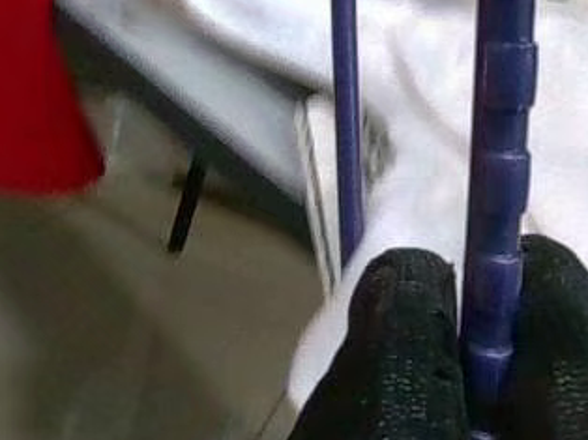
**Question:** Which is the more faraway one, the point at (223, 92) or the point at (470, 234)?
**Answer:** The point at (223, 92) is the farther one.

**Question:** What distance is the point at (515, 283) from the camera at?
**Answer:** Its depth is about 7.7cm.

**Question:** What's the camera depth reading for the point at (240, 146)?
**Answer:** 25.7cm, roughly.

**Question:** What's the distance from my viewpoint to the point at (92, 66)?
**Answer:** I'd say 32.0cm.

**Question:** What's the camera depth reading for the point at (102, 60)?
**Answer:** About 31.4cm from the camera.

**Question:** Please tell me the depth of the point at (283, 73) as seen from the camera.
**Answer:** It's about 30.9cm away.

